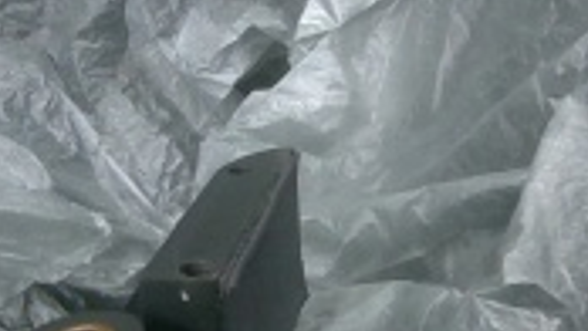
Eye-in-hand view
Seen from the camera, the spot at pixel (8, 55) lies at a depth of 9 in.
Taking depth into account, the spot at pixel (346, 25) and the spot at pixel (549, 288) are 5 in apart.
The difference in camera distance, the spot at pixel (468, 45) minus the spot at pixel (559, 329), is 3 in.
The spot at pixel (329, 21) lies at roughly 7 in from the camera.
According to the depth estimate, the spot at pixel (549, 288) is 3 in from the camera.
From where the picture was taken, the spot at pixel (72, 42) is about 9 in away.
